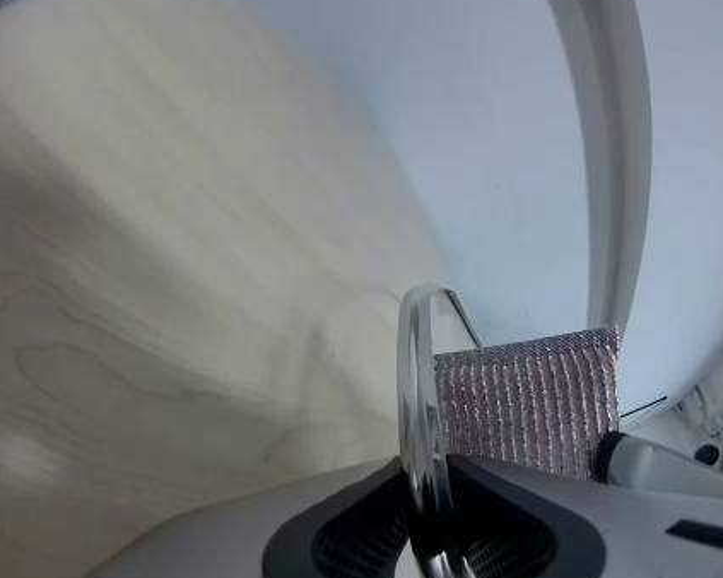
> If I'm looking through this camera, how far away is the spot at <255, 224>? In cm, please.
16.0 cm
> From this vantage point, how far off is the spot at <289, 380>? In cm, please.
13.1 cm
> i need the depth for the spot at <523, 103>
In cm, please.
57.7 cm
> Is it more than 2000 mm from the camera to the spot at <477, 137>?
no
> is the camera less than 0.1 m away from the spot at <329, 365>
no
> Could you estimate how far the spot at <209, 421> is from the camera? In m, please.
0.089 m
